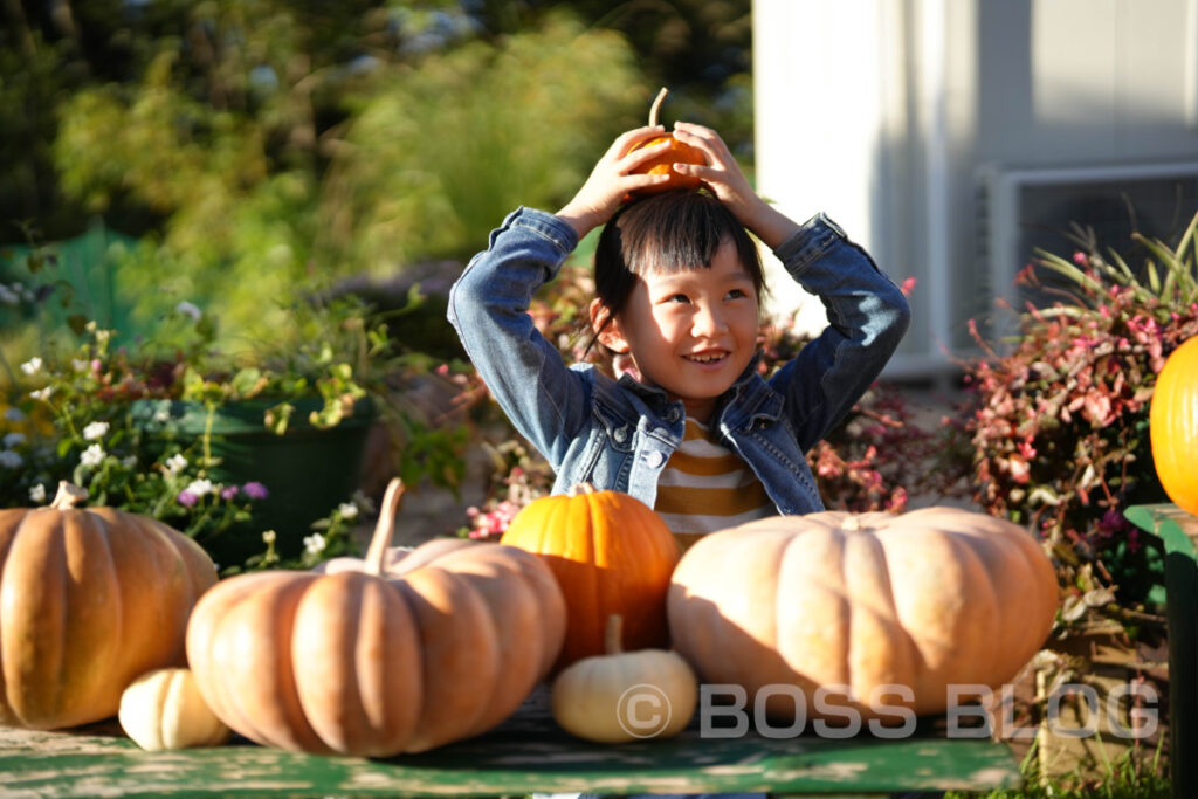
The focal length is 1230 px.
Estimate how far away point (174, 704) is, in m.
1.39
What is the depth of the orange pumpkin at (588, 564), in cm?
154.8
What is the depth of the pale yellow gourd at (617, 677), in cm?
135.4
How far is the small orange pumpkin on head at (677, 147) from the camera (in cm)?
211.1
